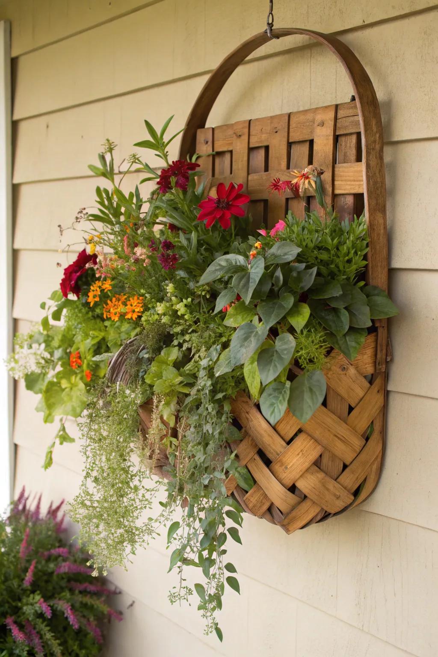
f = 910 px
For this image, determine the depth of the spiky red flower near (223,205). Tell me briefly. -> The camera is 1.110 meters from the spiky red flower near (223,205).
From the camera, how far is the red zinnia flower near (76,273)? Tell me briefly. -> It's roughly 1.305 meters from the lens.
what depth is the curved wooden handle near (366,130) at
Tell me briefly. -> The curved wooden handle near (366,130) sits about 1.043 meters away.
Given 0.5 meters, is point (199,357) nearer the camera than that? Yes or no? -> no
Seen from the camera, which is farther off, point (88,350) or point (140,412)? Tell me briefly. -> The farther one is point (88,350).
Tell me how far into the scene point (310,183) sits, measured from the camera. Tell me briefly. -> Close to 1.099 meters.
